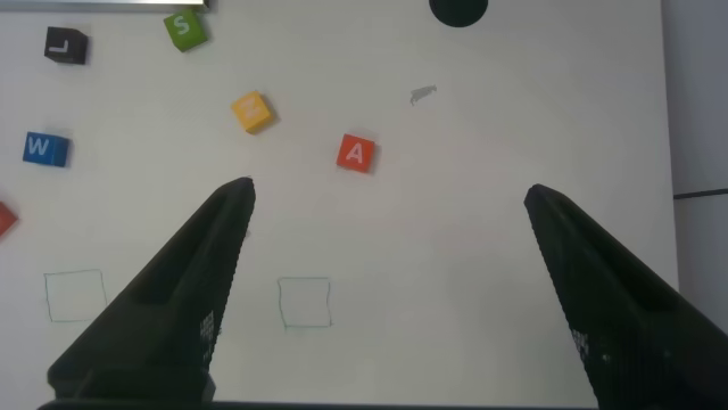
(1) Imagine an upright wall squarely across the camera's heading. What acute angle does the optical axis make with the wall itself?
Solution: 3 deg
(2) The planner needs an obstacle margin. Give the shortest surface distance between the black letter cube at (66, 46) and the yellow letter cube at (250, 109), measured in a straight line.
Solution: 6.4 inches
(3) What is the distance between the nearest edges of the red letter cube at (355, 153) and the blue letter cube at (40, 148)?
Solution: 10.6 inches
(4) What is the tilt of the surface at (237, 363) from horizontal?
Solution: 0 deg
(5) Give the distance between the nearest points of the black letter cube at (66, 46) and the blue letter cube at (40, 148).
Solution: 2.9 inches
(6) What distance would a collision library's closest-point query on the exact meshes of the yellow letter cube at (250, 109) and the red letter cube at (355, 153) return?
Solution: 2.8 inches
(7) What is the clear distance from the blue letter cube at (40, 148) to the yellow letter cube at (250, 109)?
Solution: 6.7 inches
